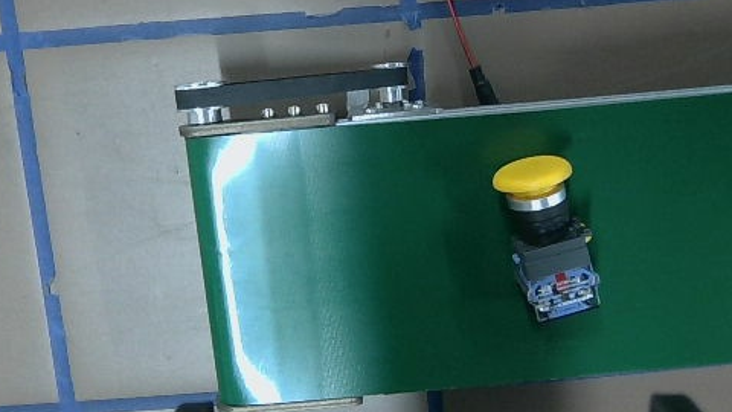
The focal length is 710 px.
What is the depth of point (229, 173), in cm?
36.3
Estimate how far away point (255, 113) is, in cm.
37.2
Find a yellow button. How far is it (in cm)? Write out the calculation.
Location: (528, 179)
Opposite edges: (494, 177), (568, 177)
Apparent span = 568 - 494 = 74 px
Physical span ≈ 3.6 cm
Depth = focal length × physical span / apparent span = 710 × 3.6 / 74 = 34.5 cm
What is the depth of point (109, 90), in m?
0.426
